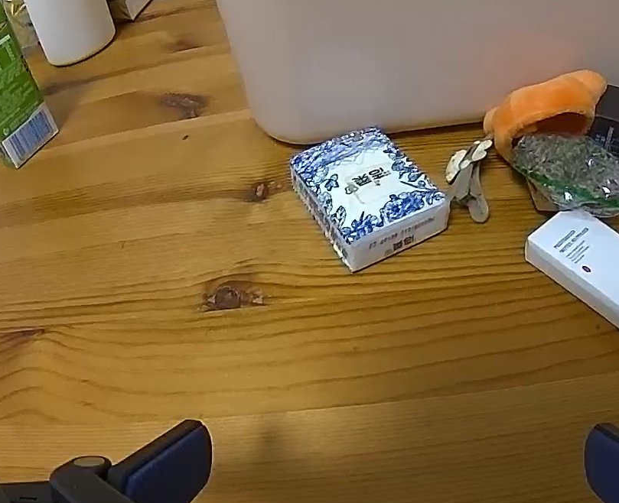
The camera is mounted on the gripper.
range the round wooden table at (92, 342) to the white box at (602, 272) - 21.7 cm
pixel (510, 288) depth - 22.3 cm
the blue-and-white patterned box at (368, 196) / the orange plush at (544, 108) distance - 8.7 cm
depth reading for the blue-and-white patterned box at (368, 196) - 23.7 cm
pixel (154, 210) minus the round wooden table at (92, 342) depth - 5.0 cm
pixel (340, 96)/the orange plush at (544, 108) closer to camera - the orange plush at (544, 108)
